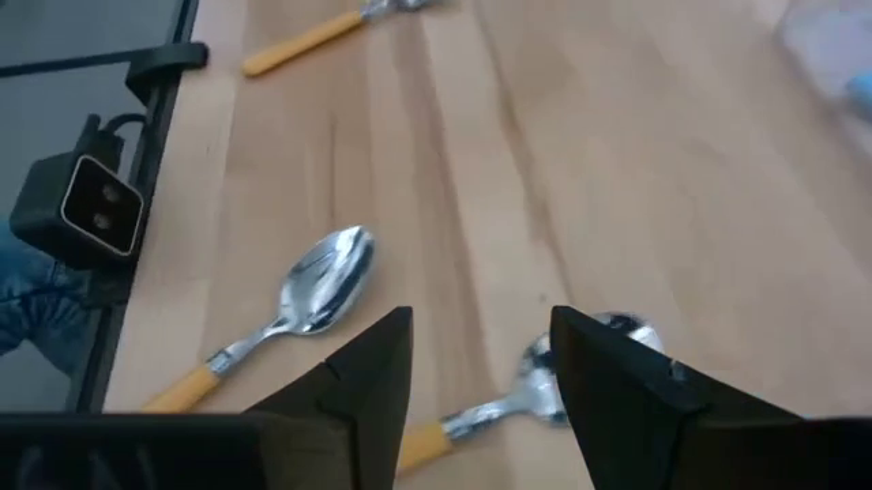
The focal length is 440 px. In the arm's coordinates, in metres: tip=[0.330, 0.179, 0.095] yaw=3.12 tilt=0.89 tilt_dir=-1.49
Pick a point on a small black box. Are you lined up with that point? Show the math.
Small black box: at (78, 204)
Going straight down, the gripper lands at: (494, 395)
Offset right in the picture ~ -0.192 m
Offset up in the picture ~ 0.081 m
Picture right, in the arm's axes = (cos(yaw), sin(yaw)) = (cos(3.12), sin(3.12)) = (-1.000, 0.022)
Picture up, in the arm's axes = (-sin(yaw), cos(yaw)) = (-0.022, -1.000)
Move = offset right * picture right + offset up * picture up = -0.192 * (-1.000, 0.022) + 0.081 * (-0.022, -1.000) = (0.190, -0.085) m
Goal = tip + move = (0.330, 0.179) + (0.190, -0.085) = (0.520, 0.094) m
Distance to move = sqrt(0.190**2 + (-0.085)**2) = 0.208 m
Lined up (within 0.02 m)? 0.208 >= 0.02, so no
